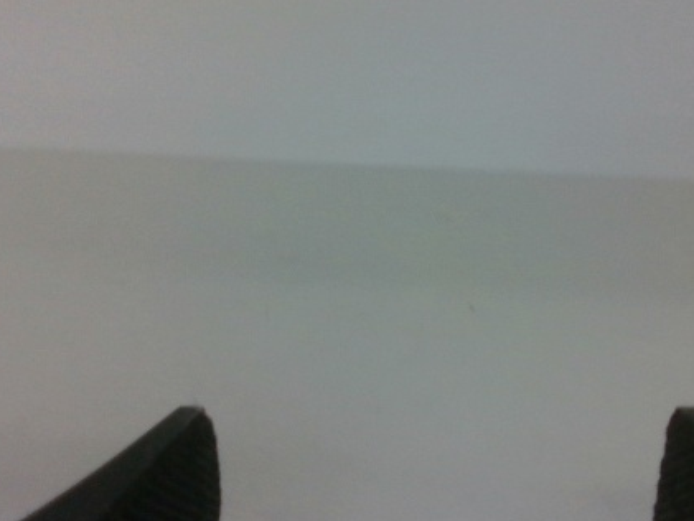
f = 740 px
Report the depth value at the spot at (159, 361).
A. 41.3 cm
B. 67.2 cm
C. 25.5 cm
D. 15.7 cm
A
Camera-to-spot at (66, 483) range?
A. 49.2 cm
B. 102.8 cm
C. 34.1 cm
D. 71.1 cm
C
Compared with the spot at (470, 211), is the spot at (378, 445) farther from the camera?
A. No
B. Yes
A
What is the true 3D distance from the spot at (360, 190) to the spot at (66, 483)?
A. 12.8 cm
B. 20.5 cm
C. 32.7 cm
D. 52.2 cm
C
